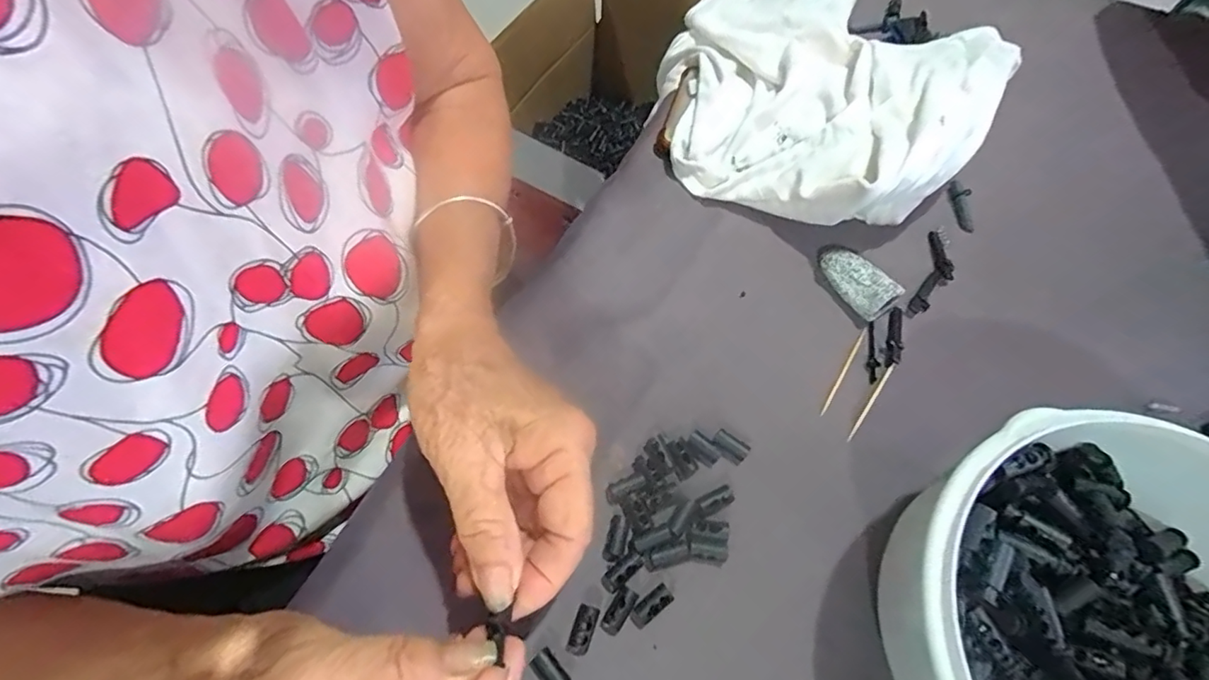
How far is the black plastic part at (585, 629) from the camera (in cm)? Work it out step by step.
Opposite edges: (591, 605), (573, 655)
Real span ~ 2.4 cm
Span in pixels = sqrt((591 - 573)**2 + (655 - 605)**2) = 53 px
Focal length ~ 550 px
Distance = focal length * real span / span in pixels = 550 * 2.4 / 53 = 24.9 cm
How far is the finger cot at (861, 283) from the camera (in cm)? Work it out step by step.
Opposite edges: (821, 250), (888, 308)
Real span ~ 5.1 cm
Span in pixels = sqrt((888 - 821)**2 + (308 - 250)**2) = 89 px
Distance = focal length * real span / span in pixels = 550 * 5.1 / 89 = 31.5 cm
